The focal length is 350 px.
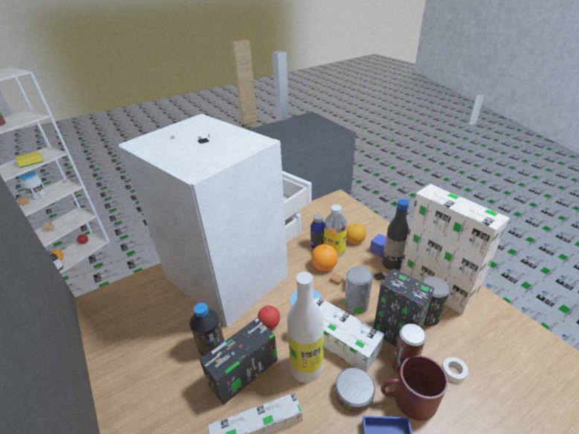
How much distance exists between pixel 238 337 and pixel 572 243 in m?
2.300

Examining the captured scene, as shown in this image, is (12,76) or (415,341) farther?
(12,76)

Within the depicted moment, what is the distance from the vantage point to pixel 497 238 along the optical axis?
796 mm

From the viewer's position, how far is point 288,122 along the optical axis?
263.8 cm

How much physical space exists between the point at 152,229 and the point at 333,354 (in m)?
0.570

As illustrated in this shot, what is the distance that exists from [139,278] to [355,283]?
65.8 cm

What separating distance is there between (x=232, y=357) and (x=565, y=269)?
2.080 metres

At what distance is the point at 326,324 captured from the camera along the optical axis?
2.758ft

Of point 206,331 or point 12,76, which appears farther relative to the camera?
point 12,76

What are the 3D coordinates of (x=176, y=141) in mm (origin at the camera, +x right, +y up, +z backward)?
(-264, 176, -826)

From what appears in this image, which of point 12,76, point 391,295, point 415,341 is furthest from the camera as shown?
point 12,76

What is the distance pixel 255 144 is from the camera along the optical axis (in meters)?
0.796

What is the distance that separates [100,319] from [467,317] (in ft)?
3.229

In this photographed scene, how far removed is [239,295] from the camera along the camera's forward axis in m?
0.914

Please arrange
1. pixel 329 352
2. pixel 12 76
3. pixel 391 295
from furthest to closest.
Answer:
pixel 12 76 → pixel 329 352 → pixel 391 295

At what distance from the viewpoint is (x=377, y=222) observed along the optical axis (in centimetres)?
125.7

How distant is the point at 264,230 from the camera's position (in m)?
0.890

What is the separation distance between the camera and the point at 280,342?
0.884 meters

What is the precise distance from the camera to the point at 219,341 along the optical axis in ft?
2.790

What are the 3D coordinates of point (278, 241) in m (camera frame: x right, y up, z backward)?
(-0.031, -0.065, -0.953)

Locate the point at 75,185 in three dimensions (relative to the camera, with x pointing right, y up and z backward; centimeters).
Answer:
(-126.0, 18.6, -208.7)

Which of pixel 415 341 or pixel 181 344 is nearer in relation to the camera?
pixel 415 341

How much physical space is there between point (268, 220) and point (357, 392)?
0.437 m
